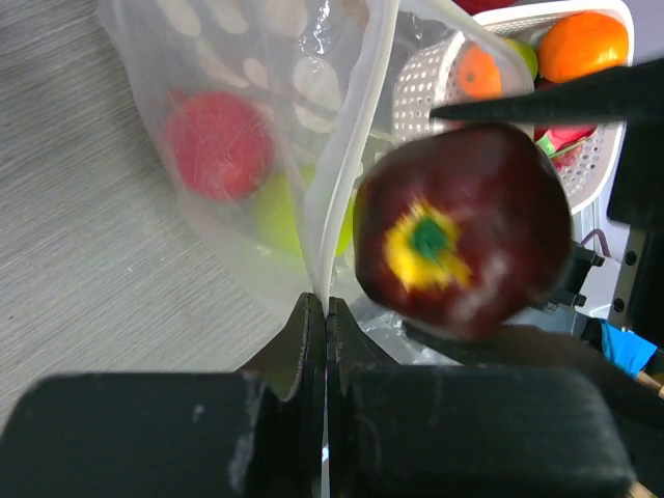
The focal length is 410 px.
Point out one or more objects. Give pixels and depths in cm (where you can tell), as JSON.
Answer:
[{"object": "red apple", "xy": [216, 143], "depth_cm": 30.6}, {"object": "green pear", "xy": [278, 216]}]

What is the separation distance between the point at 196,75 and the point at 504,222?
263mm

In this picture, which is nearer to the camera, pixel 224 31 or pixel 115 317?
pixel 224 31

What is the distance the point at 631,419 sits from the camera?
11.7 centimetres

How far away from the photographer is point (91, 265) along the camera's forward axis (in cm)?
29.9

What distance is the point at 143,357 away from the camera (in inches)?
13.38

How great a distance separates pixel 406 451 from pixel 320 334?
74 millimetres

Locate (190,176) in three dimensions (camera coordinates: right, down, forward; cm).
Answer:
(-11.0, -5.7, 31.4)

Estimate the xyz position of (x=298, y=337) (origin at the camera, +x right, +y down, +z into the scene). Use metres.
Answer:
(-0.008, 0.021, 0.099)

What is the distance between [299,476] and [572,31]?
1.660 feet

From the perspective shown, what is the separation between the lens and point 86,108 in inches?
10.69

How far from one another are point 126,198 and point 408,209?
0.252 metres

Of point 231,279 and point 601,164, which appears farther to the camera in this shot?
point 601,164

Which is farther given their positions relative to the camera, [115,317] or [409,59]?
[409,59]

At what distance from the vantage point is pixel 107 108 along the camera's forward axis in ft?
0.913

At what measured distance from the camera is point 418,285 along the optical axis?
0.400ft

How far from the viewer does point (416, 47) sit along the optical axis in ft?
1.222

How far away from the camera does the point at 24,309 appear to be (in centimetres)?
28.2
